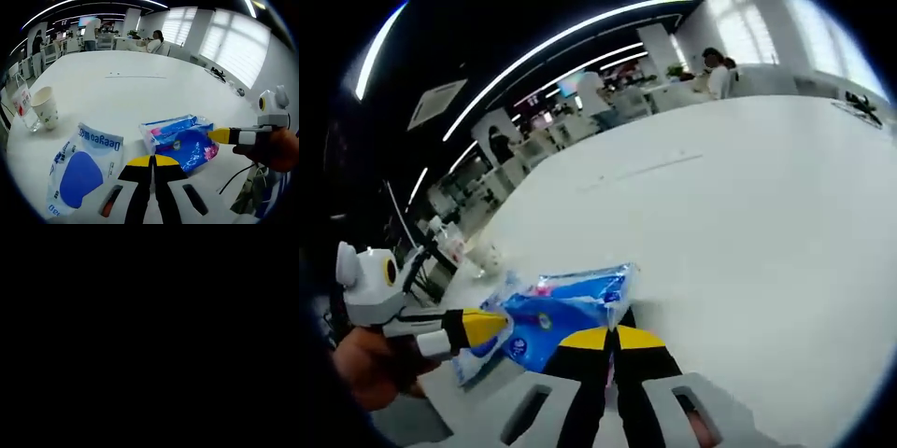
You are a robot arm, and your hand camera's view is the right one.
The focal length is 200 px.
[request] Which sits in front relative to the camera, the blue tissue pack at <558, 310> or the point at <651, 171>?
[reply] The blue tissue pack at <558, 310> is closer.
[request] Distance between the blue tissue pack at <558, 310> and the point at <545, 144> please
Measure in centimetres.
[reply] They're about 310.2 centimetres apart.
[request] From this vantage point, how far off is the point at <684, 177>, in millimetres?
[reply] The camera is 325 millimetres from the point at <684, 177>.
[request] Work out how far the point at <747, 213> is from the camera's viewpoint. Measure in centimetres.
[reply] The point at <747, 213> sits about 20.8 centimetres away.
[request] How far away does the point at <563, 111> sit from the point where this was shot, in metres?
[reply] Maybe 3.286 metres.
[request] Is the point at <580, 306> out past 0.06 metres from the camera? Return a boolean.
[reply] True
